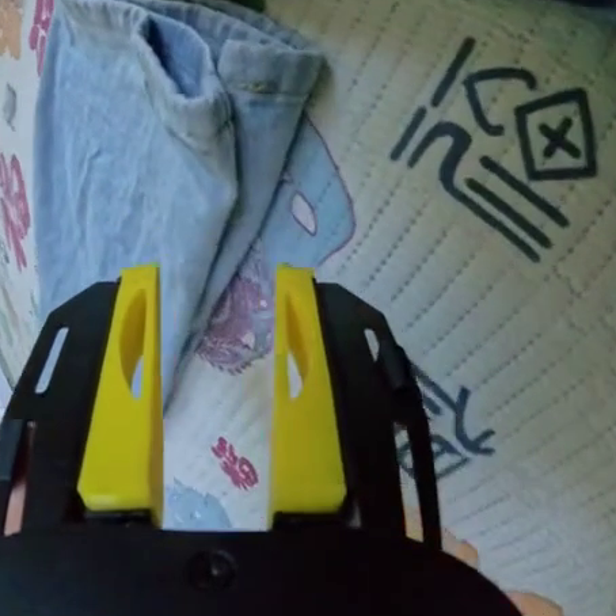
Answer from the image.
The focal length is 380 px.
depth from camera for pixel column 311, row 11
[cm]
14.5
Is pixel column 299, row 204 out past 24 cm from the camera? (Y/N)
N
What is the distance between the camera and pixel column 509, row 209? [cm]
13.6
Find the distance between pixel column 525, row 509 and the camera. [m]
0.165
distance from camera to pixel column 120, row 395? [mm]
72
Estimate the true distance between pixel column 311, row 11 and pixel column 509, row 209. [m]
0.121
